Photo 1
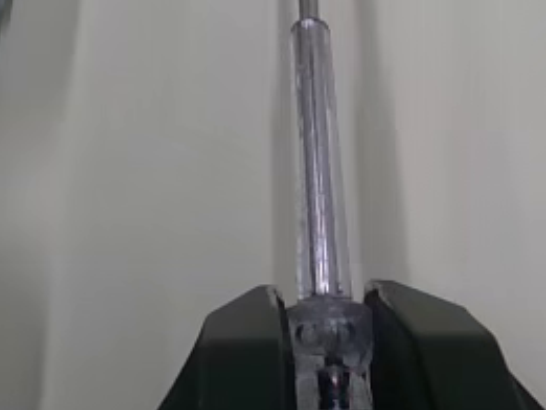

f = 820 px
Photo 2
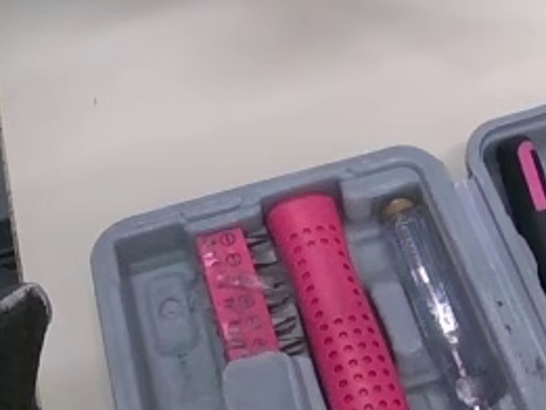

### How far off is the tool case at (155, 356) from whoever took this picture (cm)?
Roughly 26 centimeters

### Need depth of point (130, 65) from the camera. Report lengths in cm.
Roughly 32 centimeters

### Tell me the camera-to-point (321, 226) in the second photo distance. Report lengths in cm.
Roughly 26 centimeters

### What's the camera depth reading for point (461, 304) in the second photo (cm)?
Roughly 25 centimeters

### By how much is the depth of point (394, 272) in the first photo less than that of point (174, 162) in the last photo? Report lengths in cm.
18 centimeters

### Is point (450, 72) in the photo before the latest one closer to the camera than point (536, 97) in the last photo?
Yep

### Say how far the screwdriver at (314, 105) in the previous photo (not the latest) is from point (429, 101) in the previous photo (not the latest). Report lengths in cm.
Roughly 2 centimeters

